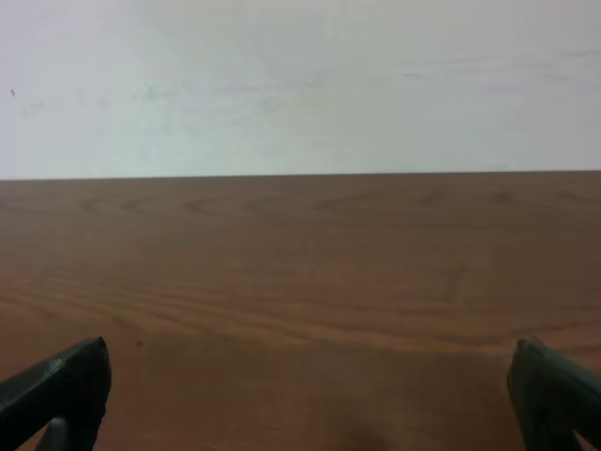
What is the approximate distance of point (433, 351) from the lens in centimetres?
30.7

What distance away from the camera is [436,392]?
0.276m

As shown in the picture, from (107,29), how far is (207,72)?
0.538 ft

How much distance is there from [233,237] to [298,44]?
0.273 metres

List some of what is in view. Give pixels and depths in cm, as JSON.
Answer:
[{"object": "pale wall", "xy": [312, 75], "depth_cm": 55.9}]

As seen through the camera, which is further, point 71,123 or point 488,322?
point 71,123

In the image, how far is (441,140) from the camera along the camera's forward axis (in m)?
0.558

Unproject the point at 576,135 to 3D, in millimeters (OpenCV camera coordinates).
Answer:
(355, -115, 510)

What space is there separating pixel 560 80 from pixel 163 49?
535 millimetres

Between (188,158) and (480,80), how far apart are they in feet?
1.487

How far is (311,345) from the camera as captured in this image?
0.330 metres

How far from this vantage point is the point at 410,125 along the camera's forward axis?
0.558m

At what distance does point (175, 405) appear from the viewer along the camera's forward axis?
11.73 inches

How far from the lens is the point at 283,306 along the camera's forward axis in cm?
37.6

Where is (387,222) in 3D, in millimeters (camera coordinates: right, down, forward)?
(104, -4, 481)

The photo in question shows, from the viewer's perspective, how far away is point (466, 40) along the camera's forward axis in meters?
0.491

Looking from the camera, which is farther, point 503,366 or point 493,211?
point 493,211

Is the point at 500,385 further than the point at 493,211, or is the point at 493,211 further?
the point at 493,211
